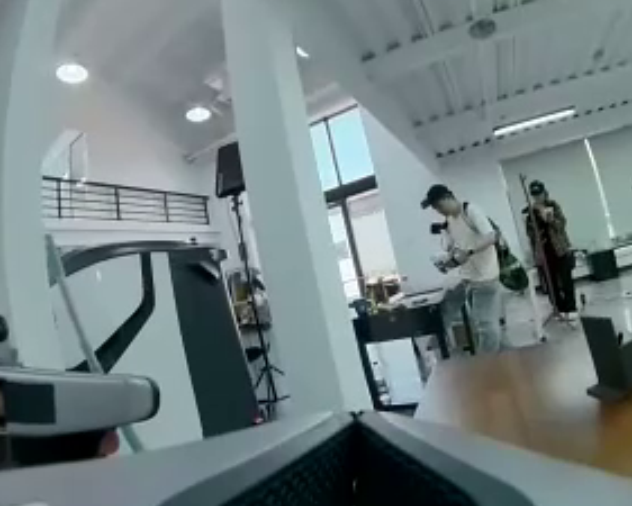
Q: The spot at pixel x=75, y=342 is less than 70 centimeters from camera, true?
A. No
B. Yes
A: A
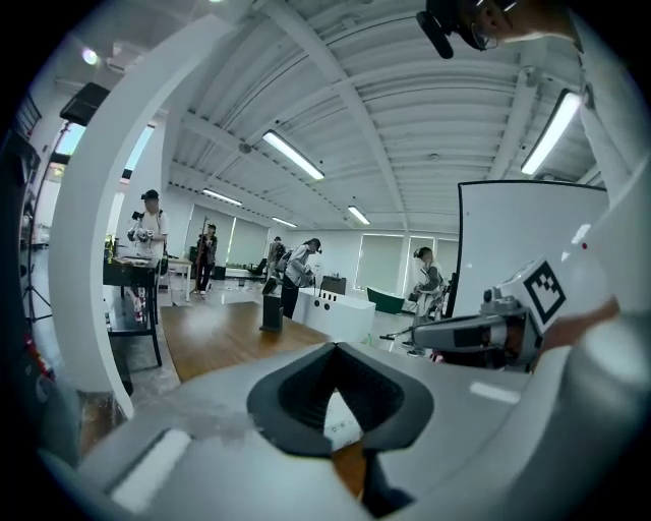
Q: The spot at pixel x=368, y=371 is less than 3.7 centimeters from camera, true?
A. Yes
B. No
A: B
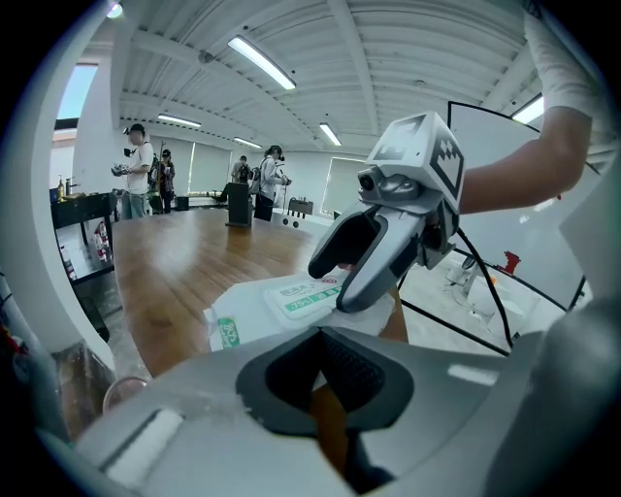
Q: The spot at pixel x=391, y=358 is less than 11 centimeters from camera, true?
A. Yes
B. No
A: A
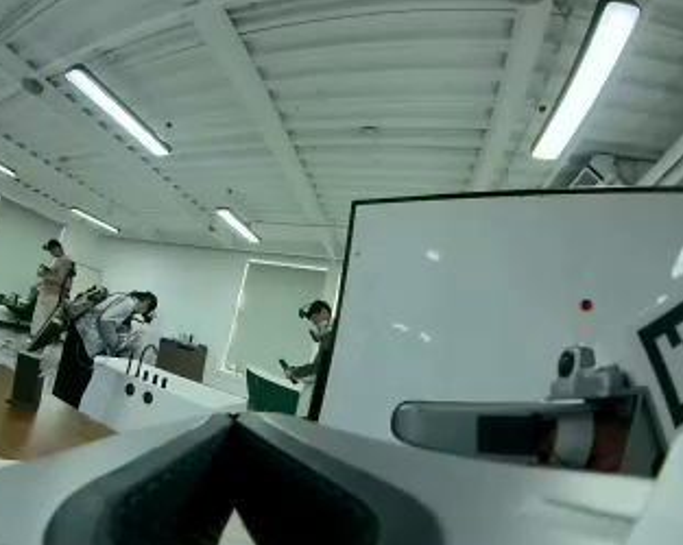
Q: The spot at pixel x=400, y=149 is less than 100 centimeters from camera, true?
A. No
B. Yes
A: A
